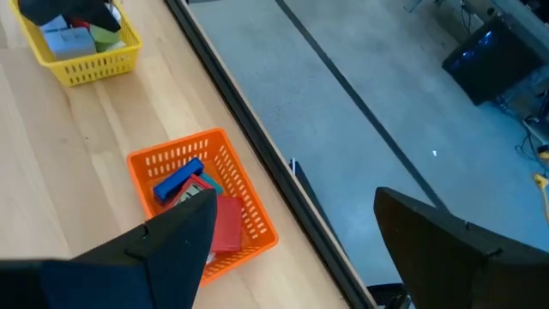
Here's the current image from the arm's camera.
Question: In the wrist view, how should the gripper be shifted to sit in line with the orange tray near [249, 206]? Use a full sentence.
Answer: Before approaching the orange tray near [249, 206], the arm must first move 4.0 cm to the left and 11.9 cm down.

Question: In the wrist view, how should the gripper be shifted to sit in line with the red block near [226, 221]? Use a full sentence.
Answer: Before approaching the red block near [226, 221], the arm must first move 6.5 cm to the left and 12.7 cm down.

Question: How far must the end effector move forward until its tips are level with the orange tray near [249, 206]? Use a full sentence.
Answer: The along-axis distance from the fingertips to the orange tray near [249, 206] works out to 18.9 cm.

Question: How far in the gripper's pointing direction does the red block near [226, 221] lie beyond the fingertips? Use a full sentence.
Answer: The fingertips would come level with the red block near [226, 221] after a forward move of 17.1 cm.

